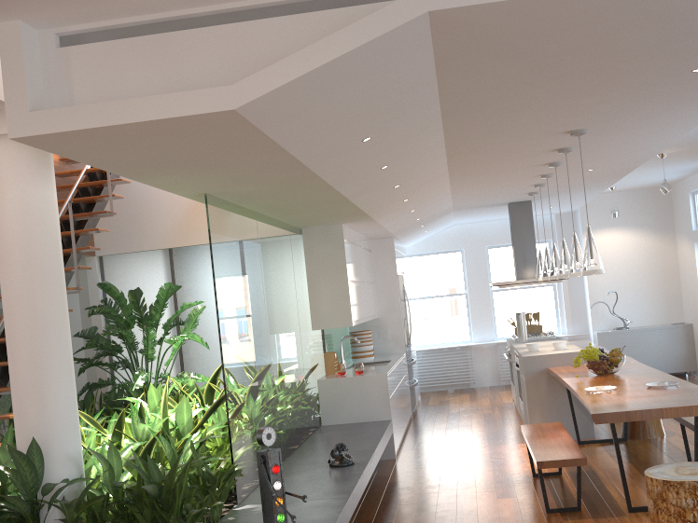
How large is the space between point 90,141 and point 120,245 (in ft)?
18.4

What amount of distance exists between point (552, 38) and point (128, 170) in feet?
6.76

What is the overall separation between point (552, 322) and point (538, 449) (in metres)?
7.32

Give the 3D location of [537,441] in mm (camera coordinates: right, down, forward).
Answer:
(1352, 1295, 5869)

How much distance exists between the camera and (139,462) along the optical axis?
14.7 ft

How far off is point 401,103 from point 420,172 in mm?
2315

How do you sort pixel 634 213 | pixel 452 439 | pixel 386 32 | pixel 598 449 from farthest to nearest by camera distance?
pixel 634 213
pixel 452 439
pixel 598 449
pixel 386 32

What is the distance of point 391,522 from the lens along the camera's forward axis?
18.2ft

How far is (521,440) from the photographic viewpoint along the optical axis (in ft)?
26.2

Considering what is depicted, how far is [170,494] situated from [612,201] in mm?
9300

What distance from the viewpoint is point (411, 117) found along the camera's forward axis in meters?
4.45

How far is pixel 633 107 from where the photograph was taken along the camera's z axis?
16.5 ft

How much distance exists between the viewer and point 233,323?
5.31 m

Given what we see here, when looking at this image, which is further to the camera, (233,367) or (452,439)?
(452,439)

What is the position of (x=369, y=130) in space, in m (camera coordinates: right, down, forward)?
(0.10, -0.67, 4.31)

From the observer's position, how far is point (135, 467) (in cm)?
431

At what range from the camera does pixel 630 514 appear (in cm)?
514

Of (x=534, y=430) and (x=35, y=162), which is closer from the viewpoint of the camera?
(x=35, y=162)

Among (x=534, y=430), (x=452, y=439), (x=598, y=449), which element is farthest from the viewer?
(x=452, y=439)

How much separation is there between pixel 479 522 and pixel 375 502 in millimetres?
1068

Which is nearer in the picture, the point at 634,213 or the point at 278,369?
the point at 278,369

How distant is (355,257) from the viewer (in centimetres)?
862

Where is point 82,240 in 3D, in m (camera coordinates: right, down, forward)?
(-2.29, -0.18, 7.20)
